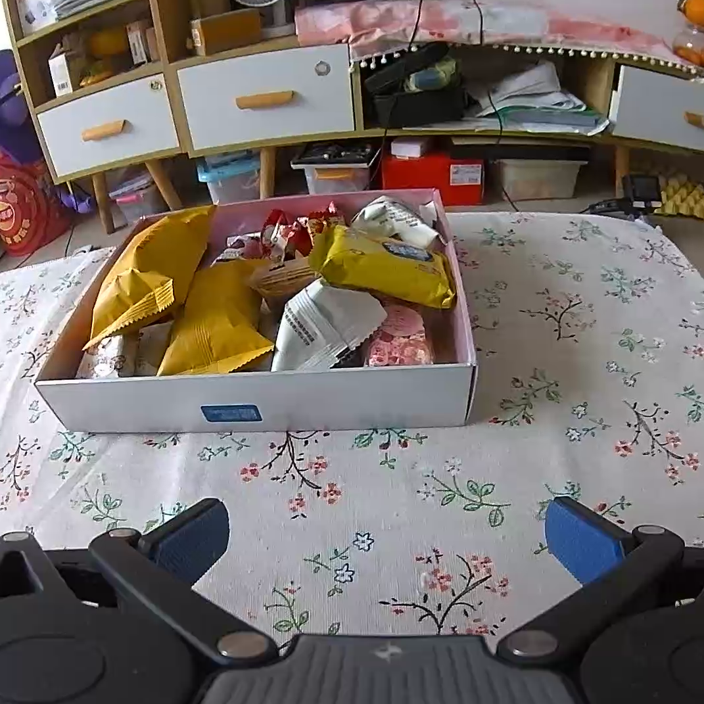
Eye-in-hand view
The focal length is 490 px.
**Question:** If this photo were flipped vertically, top to bottom, would the yellow packet located at (348, 259) be on the left or right side of the yellow biscuit pack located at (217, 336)?
**Answer:** right

**Question:** Put a dot at the midpoint of the yellow packet located at (348, 259) and the yellow biscuit pack: is the yellow packet located at (348, 259) to the dot's left or right?
**Answer:** right

